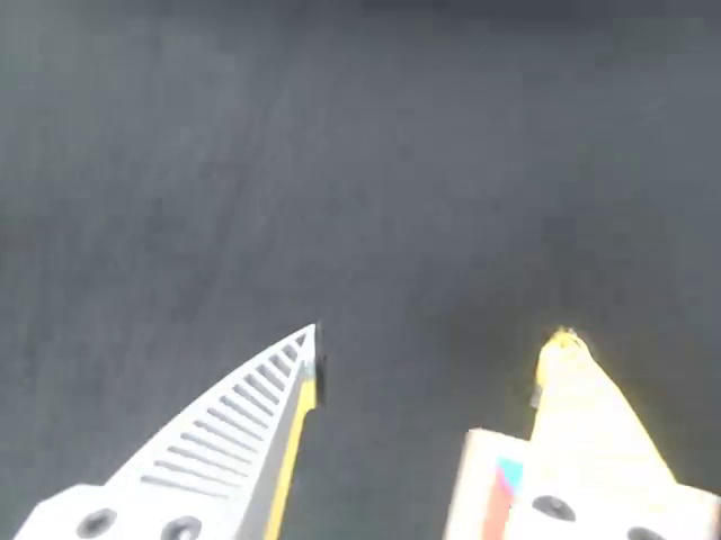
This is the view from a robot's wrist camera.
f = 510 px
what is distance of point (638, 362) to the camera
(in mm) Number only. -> 247
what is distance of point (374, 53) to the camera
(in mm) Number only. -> 259
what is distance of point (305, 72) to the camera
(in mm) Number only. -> 255
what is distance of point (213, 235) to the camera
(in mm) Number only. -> 240
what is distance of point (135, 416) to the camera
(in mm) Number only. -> 224
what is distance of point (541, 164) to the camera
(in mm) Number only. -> 258
